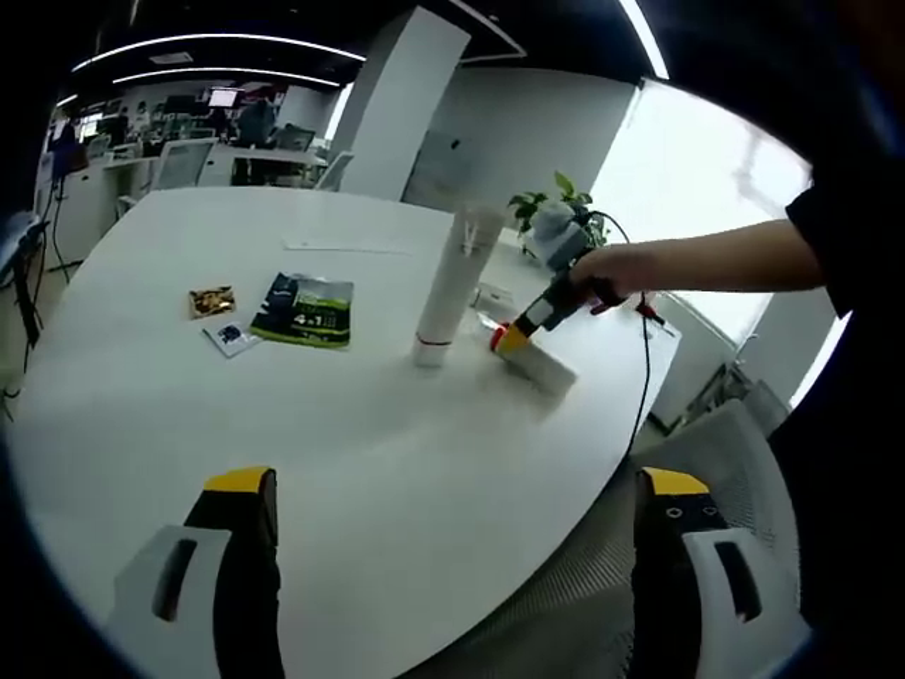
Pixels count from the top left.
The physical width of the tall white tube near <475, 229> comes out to 4.2 centimetres.
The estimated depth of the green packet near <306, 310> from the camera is 33.2 centimetres.
